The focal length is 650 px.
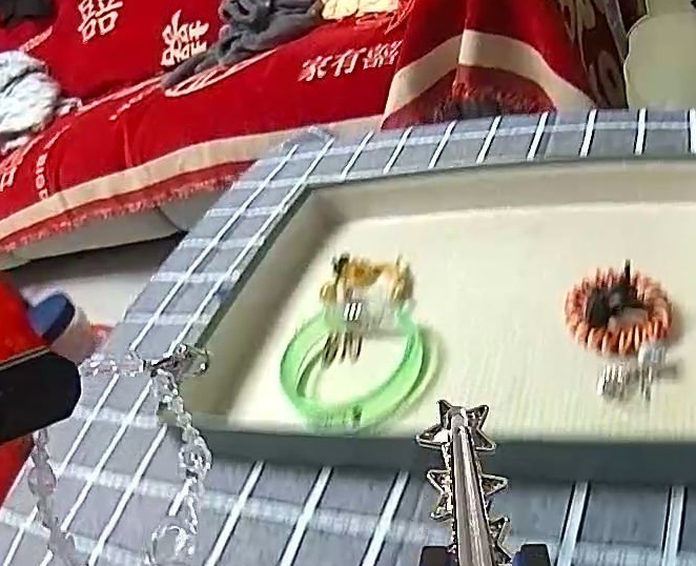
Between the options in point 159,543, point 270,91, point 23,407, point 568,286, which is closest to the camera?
point 23,407

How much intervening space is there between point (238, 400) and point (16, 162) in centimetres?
178.9

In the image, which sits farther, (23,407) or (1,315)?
(1,315)

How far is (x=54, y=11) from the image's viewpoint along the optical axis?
6.850 ft

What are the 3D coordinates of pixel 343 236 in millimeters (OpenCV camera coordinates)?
(-4, -33, 454)

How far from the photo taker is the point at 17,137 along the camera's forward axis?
6.619 ft

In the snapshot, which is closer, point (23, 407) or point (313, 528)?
point (23, 407)

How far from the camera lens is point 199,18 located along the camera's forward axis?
180.2 cm

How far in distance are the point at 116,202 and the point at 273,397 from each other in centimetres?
134.3

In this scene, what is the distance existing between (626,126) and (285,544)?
0.383 m

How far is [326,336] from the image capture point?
0.366 metres

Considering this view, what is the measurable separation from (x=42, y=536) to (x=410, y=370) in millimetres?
241

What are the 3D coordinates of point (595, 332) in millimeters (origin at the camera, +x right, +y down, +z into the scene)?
(113, 21, 281)

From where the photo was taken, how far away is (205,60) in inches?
60.41

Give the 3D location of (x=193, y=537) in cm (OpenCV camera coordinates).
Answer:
(-7.9, 11.9, 29.4)

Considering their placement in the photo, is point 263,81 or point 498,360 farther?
point 263,81

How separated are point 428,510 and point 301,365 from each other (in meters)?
0.125

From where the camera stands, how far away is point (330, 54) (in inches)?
47.62

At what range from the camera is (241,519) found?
0.291m

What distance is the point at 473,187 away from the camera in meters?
0.412

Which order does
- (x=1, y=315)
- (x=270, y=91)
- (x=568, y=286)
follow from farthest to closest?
(x=270, y=91) → (x=1, y=315) → (x=568, y=286)

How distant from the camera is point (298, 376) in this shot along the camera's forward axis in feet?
1.136

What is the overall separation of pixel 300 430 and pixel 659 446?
0.148 meters
